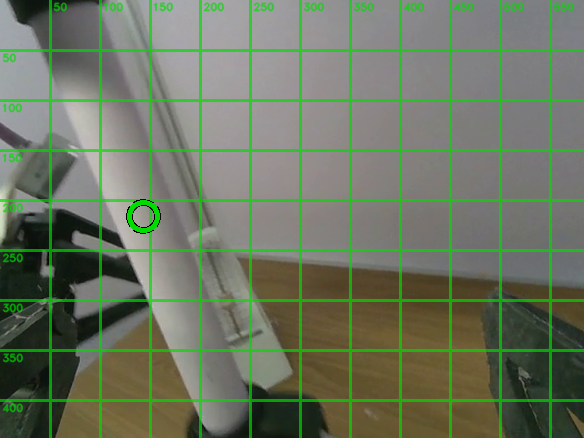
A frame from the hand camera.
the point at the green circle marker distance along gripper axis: 4.1 cm.
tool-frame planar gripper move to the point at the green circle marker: 4.1 cm to the left; 0.2 cm up.
